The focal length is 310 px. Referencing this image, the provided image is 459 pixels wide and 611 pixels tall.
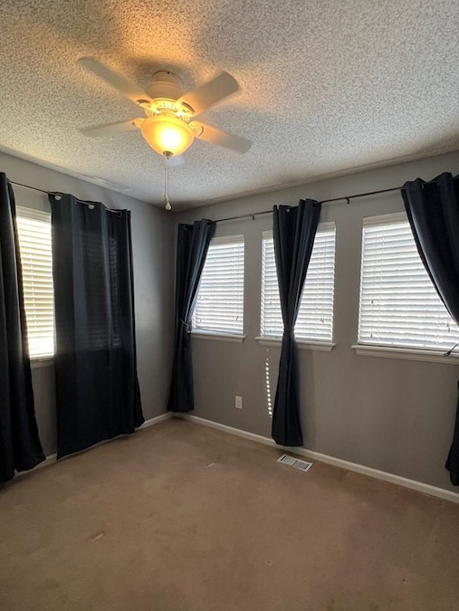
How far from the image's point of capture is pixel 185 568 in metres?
1.54

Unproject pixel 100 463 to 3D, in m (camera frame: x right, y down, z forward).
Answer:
(-1.14, 1.41, 2.66)

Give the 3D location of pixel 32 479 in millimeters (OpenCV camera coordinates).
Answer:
(-1570, 1403, 2408)

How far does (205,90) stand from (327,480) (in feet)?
8.68

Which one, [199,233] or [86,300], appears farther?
[199,233]

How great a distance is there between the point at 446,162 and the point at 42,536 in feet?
11.9

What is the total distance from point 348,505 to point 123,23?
114 inches

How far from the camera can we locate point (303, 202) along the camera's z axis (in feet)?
8.96

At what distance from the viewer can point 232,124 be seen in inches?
78.6

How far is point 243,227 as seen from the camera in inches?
128

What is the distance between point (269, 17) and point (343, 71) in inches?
18.0

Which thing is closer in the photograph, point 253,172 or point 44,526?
point 44,526

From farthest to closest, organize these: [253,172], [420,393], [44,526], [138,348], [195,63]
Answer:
[138,348] > [253,172] > [420,393] > [44,526] > [195,63]

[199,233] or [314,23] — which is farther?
[199,233]

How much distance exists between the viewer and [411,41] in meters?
1.34

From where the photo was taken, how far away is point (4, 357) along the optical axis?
7.59ft

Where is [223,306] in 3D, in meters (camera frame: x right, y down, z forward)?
(-0.06, 0.04, 3.41)

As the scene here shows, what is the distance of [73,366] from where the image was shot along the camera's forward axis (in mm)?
2754

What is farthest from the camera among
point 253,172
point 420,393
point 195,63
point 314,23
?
point 253,172

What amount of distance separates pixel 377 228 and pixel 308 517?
2205mm

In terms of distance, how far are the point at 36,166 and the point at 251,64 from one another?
81.5 inches

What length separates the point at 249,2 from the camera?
1.22 metres

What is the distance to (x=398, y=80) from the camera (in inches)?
61.4
